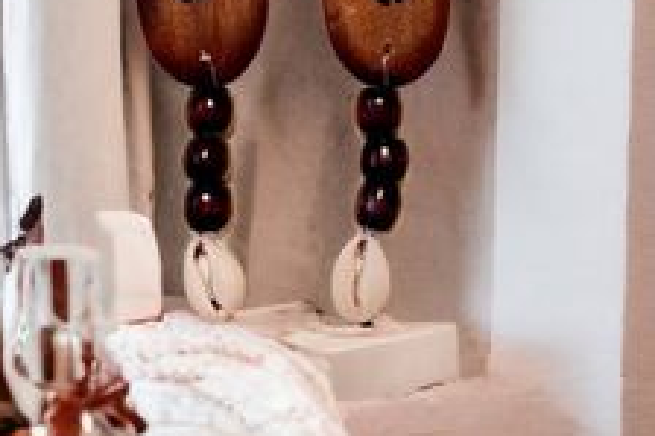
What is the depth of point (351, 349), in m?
2.10
